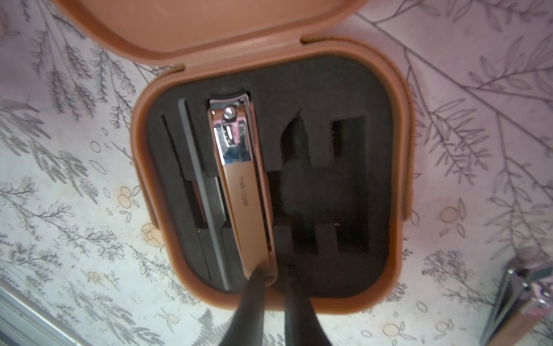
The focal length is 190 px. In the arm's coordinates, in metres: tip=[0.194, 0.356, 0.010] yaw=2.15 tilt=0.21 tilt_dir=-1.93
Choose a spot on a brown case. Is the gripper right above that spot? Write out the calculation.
Brown case: pixel (227, 37)
Going straight down, the gripper lands at: (275, 277)
Error right in the image ≈ -0.017 m
Error up in the image ≈ 0.097 m
Image right, in the arm's axes = (cos(yaw), sin(yaw)) = (cos(2.15), sin(2.15)) = (-0.547, 0.837)
Image up, in the arm's axes = (-sin(yaw), cos(yaw)) = (-0.837, -0.547)
Move = error right × image right + error up × image up = -0.017 × (-0.547, 0.837) + 0.097 × (-0.837, -0.547) = (-0.072, -0.067) m
Goal = tip + move = (0.194, 0.356) + (-0.072, -0.067) = (0.122, 0.289) m
Length of the move = √((-0.072)² + (-0.067)²) = 0.098 m
Lined up (within 0.02 m)? 0.098 ≥ 0.02, so no
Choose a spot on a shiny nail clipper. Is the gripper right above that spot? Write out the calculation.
Shiny nail clipper: pixel (231, 114)
Going straight down, the gripper lands at: (275, 277)
Error right in the image ≈ -0.018 m
Error up in the image ≈ 0.074 m
Image right, in the arm's axes = (cos(yaw), sin(yaw)) = (cos(2.15), sin(2.15)) = (-0.547, 0.837)
Image up, in the arm's axes = (-sin(yaw), cos(yaw)) = (-0.837, -0.547)
Move = error right × image right + error up × image up = -0.018 × (-0.547, 0.837) + 0.074 × (-0.837, -0.547) = (-0.052, -0.056) m
Goal = tip + move = (0.194, 0.356) + (-0.052, -0.056) = (0.142, 0.300) m
Length of the move = √((-0.052)² + (-0.056)²) = 0.076 m
Lined up (within 0.02 m)? 0.076 ≥ 0.02, so no
